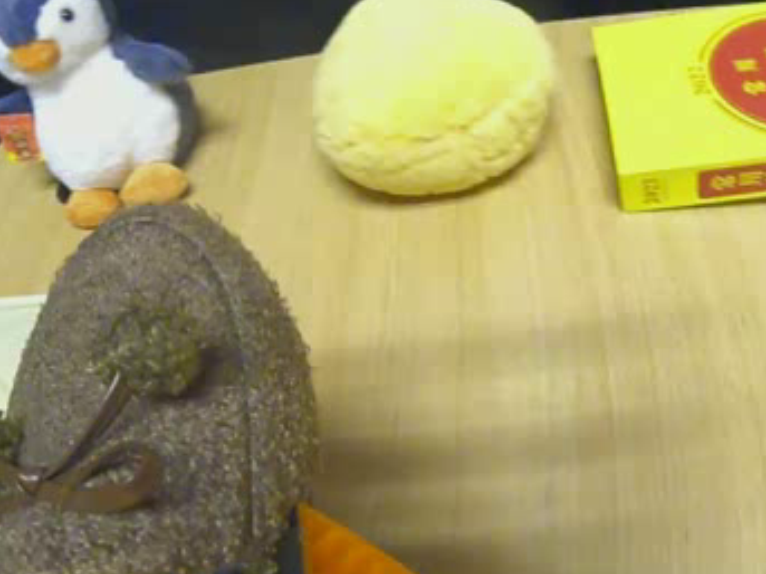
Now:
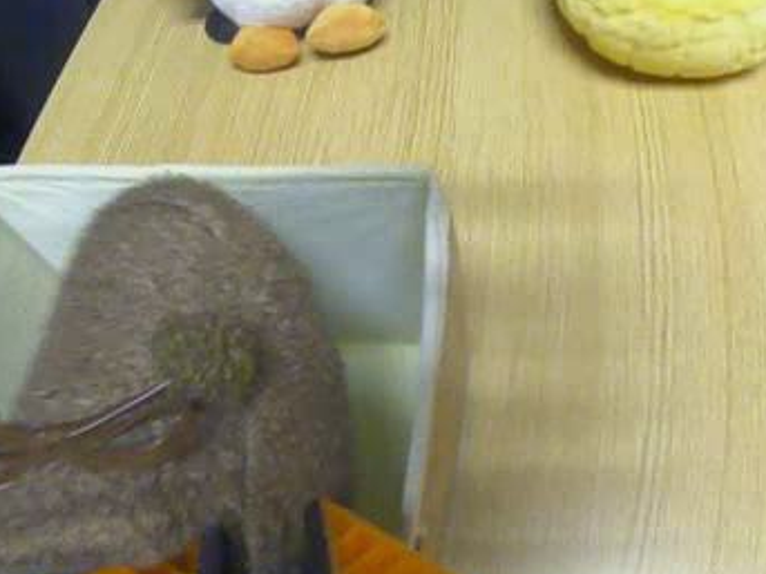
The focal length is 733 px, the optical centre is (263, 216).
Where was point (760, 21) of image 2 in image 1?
[484, 130]
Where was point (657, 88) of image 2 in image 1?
[416, 206]
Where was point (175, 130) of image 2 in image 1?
[23, 278]
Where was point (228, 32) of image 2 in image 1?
[66, 195]
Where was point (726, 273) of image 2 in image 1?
[463, 368]
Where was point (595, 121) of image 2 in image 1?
[355, 246]
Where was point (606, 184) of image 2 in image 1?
[356, 299]
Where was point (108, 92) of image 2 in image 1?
out of view
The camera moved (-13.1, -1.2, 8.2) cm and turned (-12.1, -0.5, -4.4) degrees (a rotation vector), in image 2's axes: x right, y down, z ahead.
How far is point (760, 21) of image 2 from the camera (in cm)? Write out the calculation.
Same point in image 1: (484, 130)
Lens distortion: too large to triangulate
Estimated depth ≈ 33.3 cm
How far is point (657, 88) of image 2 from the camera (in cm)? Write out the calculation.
Same point in image 1: (416, 206)
Lens distortion: too large to triangulate
Estimated depth ≈ 40.9 cm
